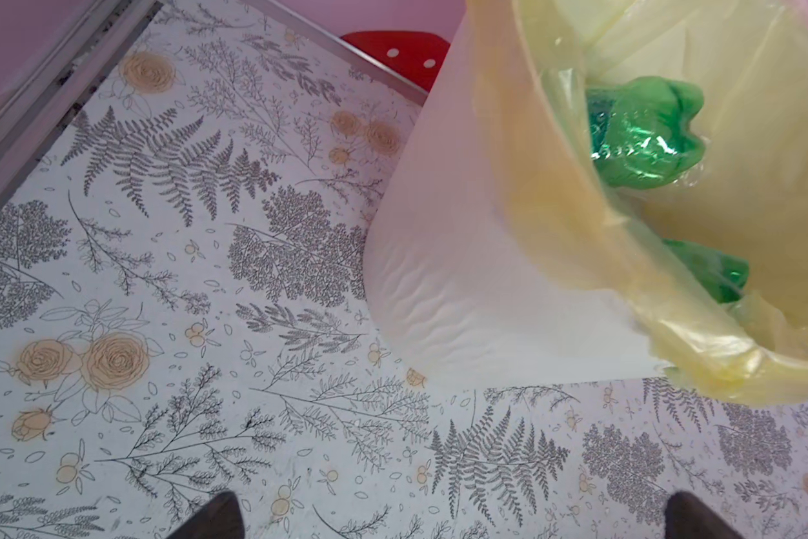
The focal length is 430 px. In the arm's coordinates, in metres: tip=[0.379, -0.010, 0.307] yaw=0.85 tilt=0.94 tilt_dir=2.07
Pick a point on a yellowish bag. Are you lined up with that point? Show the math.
Yellowish bag: pixel (783, 198)
Going straight down, the gripper lands at: (293, 479)
Gap right in the image: about 0.273 m
Gap up in the image: about 0.165 m
Image right, in the arm's axes = (cos(yaw), sin(yaw)) = (cos(0.85), sin(0.85)) = (0.660, 0.751)
Image up, in the arm's axes = (-sin(yaw), cos(yaw)) = (-0.751, 0.660)
Move = gap right * image right + gap up * image up = 0.273 * (0.660, 0.751) + 0.165 * (-0.751, 0.660) = (0.056, 0.314) m
Target = tip + move = (0.379, -0.010) + (0.056, 0.314) = (0.435, 0.304) m
Length of the move = sqrt(0.056^2 + 0.314^2) = 0.319 m
Lined up (within 0.02 m)? 0.319 >= 0.02, so no
